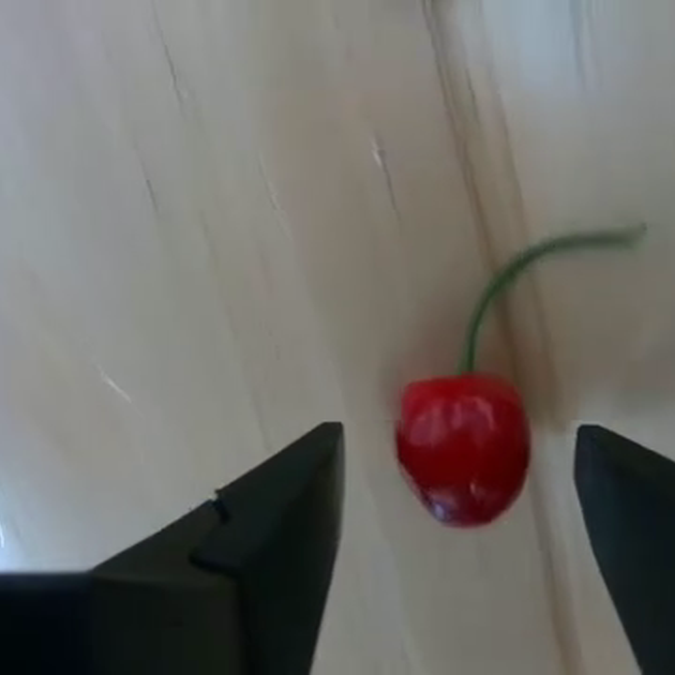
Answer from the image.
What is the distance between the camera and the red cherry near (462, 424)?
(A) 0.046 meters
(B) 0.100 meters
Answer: (B) 0.100 meters
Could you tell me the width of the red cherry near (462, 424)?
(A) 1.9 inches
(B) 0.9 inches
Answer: (B) 0.9 inches
